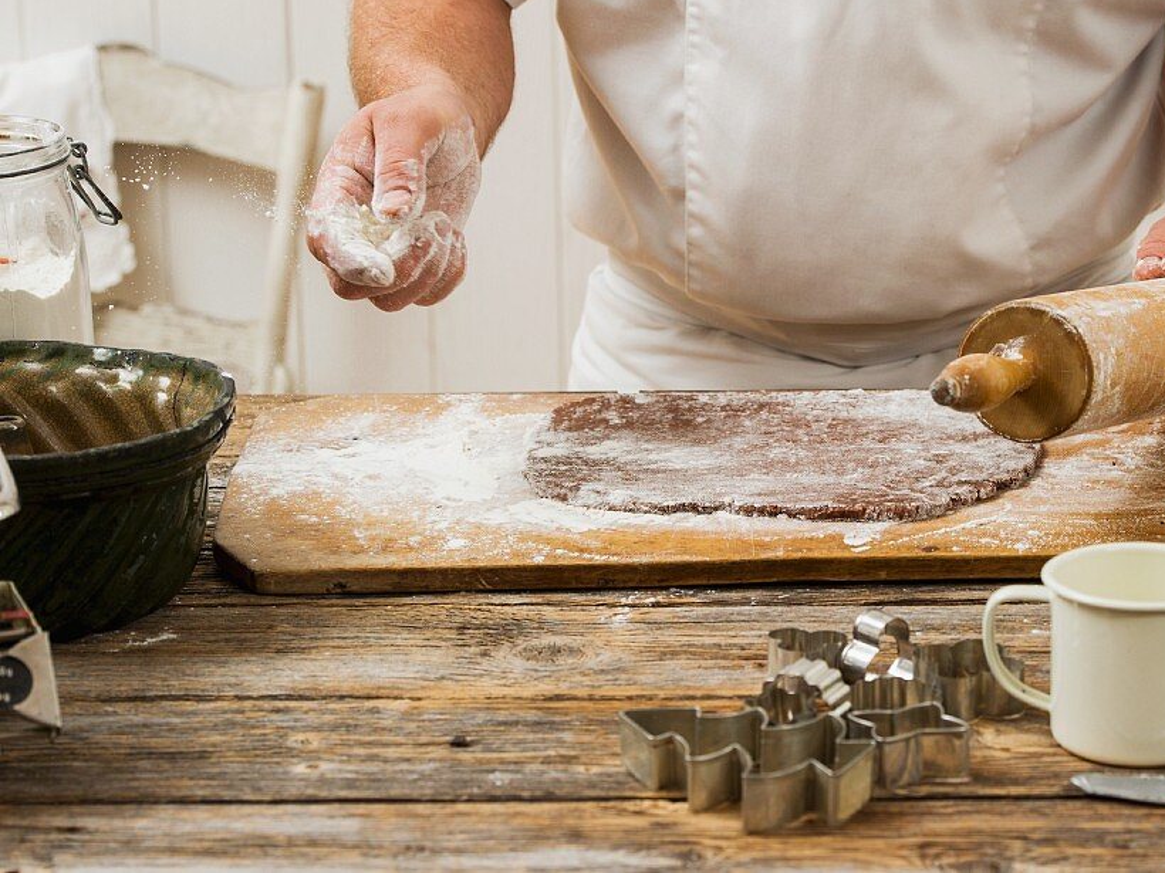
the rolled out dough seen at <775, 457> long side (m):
0.3
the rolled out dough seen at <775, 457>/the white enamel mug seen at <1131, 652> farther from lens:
rolled out dough
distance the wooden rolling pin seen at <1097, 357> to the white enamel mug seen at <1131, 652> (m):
0.3
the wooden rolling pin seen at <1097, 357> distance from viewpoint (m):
1.3
